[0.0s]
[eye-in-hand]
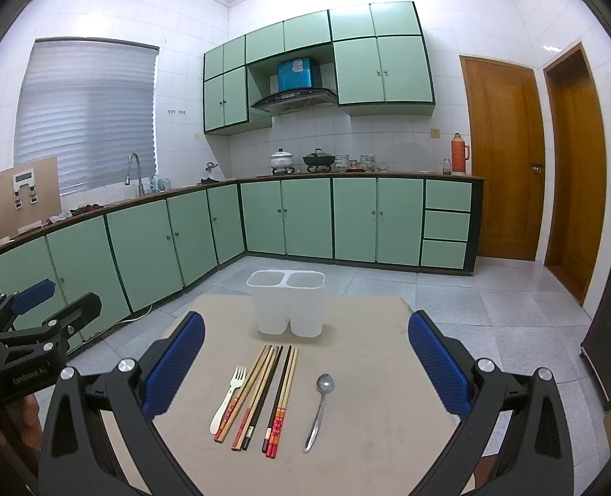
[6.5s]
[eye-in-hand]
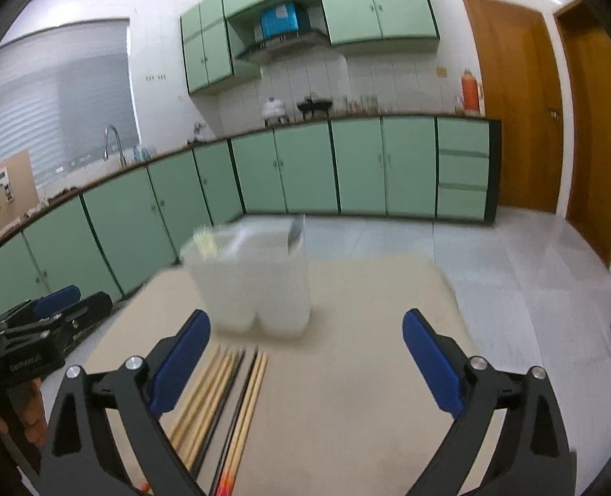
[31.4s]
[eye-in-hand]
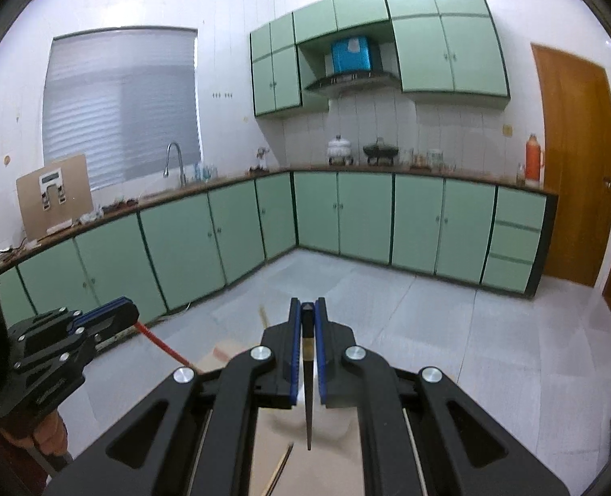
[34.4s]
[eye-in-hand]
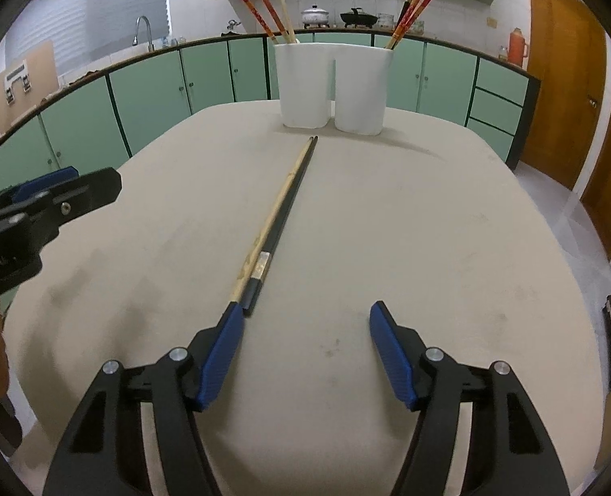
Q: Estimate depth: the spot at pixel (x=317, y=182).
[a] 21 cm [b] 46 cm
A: a
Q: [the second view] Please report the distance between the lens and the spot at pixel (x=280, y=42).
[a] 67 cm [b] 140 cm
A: b
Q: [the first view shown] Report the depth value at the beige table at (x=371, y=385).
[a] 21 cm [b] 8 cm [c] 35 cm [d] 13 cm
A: c
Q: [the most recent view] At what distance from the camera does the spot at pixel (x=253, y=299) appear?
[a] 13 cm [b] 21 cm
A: a
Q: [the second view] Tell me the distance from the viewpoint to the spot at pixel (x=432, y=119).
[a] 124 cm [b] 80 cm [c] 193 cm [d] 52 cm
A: a
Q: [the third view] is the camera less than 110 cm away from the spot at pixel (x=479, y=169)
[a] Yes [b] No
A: b
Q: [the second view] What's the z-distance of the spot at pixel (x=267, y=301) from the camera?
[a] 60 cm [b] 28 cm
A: b
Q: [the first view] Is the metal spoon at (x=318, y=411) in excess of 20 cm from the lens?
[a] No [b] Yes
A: b
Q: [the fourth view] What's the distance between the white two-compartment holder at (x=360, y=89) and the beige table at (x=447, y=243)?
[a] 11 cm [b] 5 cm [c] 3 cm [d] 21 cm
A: d
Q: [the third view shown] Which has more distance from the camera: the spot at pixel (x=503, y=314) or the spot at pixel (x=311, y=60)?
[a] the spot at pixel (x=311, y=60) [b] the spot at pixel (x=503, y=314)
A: a
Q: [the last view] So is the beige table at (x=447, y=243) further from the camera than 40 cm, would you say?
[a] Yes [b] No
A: b
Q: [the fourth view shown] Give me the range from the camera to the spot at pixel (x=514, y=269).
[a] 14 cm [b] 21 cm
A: a
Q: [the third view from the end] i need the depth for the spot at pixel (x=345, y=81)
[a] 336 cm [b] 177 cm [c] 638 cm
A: b
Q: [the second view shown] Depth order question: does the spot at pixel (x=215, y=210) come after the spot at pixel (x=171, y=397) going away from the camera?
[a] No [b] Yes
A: b
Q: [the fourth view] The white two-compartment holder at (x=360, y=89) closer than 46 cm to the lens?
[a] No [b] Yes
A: b
